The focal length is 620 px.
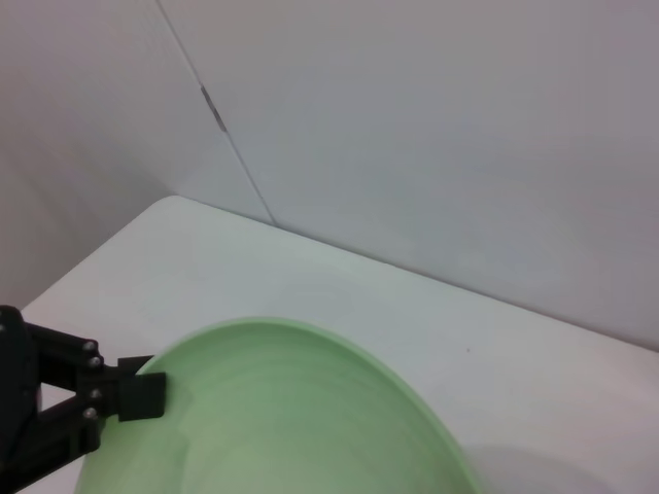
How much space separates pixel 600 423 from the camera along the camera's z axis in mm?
383

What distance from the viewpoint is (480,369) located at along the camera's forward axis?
0.441 meters

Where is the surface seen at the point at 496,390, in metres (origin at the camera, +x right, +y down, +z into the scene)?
(0.109, 0.096, 0.424)

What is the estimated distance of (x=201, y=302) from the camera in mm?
612

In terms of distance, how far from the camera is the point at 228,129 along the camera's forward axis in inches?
23.31

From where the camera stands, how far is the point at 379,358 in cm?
48.1

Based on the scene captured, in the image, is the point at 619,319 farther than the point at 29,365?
Yes

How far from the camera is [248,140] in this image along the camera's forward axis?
0.578 meters

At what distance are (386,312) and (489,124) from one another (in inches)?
7.89

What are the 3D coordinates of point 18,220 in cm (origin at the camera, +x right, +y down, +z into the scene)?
(-69.8, -6.1, 138.1)

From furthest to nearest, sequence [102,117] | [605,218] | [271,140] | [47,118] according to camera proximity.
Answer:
[47,118] > [102,117] > [271,140] > [605,218]

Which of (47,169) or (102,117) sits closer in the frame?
(102,117)

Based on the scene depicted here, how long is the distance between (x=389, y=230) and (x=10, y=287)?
1.187m

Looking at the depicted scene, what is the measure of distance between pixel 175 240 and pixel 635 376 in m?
0.502

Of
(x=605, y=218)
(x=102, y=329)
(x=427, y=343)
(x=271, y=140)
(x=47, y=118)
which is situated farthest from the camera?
(x=47, y=118)

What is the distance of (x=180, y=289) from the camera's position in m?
0.641

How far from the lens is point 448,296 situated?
1.658ft

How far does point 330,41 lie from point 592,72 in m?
0.175

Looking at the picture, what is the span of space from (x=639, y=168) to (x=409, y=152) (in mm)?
156

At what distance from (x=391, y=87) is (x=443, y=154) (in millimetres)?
56

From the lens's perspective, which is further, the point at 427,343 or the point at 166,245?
the point at 166,245

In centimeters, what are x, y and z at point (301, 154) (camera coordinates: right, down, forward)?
(-3.0, -8.0, 53.4)

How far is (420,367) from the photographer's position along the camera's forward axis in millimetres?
461
